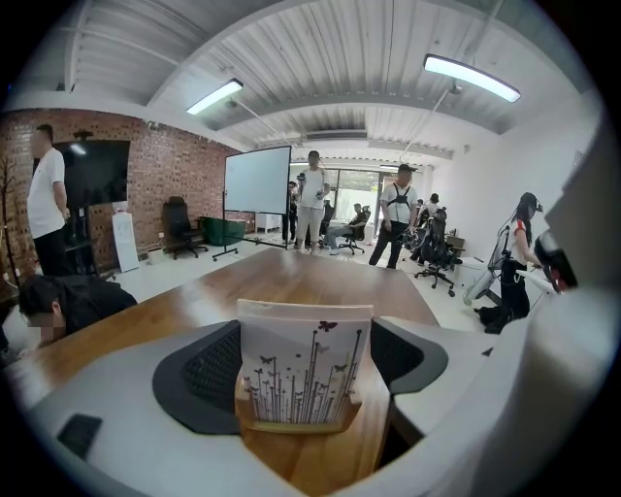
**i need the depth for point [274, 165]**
5.9 feet

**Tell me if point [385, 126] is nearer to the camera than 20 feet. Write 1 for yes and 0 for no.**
1

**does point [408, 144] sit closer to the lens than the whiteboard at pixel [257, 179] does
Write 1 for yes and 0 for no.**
0

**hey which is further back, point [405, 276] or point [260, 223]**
point [260, 223]

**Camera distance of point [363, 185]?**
16.2 feet

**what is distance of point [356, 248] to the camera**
11.8 feet

